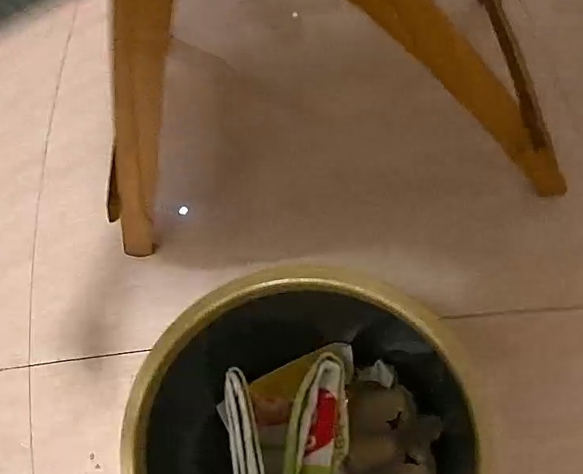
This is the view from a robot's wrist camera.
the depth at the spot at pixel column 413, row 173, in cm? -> approximately 56.4 cm
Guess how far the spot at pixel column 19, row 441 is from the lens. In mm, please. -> approximately 578 mm
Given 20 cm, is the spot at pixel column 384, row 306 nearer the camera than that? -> no
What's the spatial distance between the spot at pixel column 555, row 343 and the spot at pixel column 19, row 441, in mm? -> approximately 710 mm
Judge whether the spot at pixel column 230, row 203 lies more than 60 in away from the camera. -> no
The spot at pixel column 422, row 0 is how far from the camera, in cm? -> approximately 26.7 cm
